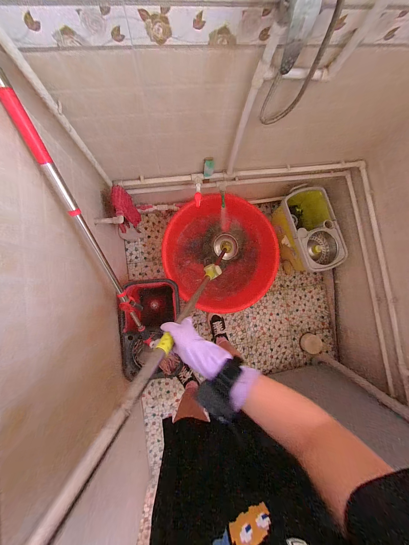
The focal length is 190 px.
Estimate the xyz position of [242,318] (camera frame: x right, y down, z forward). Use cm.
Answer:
(24.2, 29.1, 123.5)

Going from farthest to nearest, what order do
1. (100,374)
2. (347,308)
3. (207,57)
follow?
(347,308), (100,374), (207,57)

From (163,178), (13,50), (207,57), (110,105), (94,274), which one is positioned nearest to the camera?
(13,50)

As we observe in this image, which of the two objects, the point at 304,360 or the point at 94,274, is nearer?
the point at 94,274

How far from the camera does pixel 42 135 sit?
0.525 m

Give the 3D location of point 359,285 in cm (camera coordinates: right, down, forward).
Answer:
(84.6, 7.2, 105.7)

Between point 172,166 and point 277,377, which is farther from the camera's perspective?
point 277,377

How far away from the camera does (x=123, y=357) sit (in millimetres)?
890

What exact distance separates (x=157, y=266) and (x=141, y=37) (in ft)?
3.088

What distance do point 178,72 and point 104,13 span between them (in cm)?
17.3

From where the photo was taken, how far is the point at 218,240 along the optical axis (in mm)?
1201

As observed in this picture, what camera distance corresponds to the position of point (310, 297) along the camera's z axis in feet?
4.273

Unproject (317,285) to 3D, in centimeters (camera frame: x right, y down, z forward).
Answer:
(76.0, 8.5, 131.1)

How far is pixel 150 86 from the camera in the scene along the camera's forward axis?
0.492 meters

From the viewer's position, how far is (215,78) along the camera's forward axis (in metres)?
0.495

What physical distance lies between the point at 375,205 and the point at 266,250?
0.546m

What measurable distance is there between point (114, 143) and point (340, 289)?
1.375 meters

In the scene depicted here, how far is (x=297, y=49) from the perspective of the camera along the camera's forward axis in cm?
34.2

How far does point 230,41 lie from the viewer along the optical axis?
409 mm

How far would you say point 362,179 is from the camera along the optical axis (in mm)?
956

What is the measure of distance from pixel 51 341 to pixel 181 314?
0.758m

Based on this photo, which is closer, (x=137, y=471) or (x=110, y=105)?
(x=110, y=105)

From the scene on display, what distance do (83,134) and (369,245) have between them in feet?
4.228
